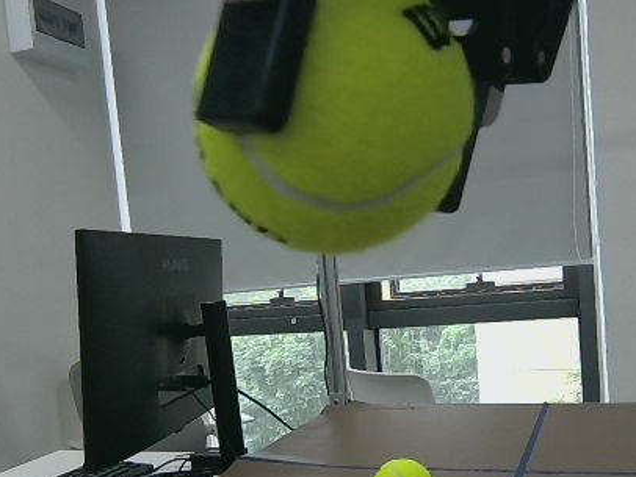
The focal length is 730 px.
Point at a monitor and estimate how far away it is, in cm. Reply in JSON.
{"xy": [157, 363], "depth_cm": 110.5}
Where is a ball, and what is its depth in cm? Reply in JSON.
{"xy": [362, 161], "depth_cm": 18.6}
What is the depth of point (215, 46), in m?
0.178
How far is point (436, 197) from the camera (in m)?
0.209
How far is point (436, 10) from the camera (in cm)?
19.0
